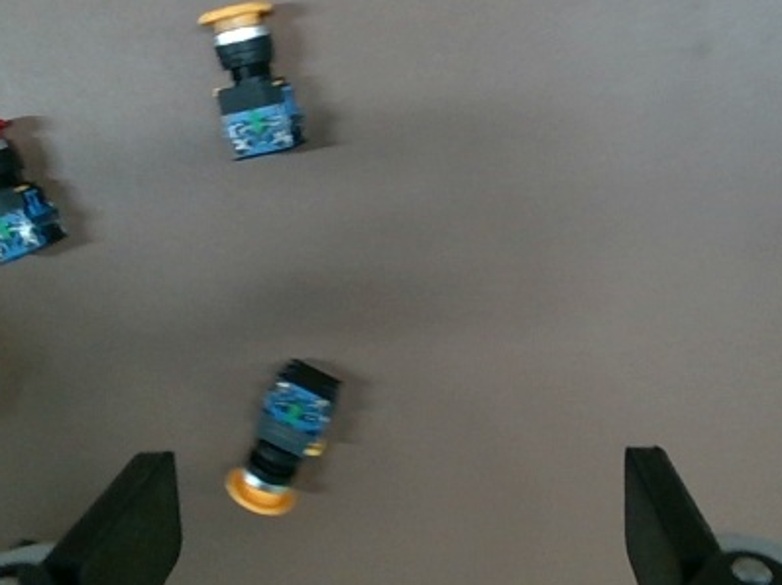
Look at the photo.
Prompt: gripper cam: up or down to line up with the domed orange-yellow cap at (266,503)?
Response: Down.

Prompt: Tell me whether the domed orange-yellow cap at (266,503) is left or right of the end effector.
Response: Left.

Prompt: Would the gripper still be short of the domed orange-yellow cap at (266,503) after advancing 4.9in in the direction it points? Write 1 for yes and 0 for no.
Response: 1

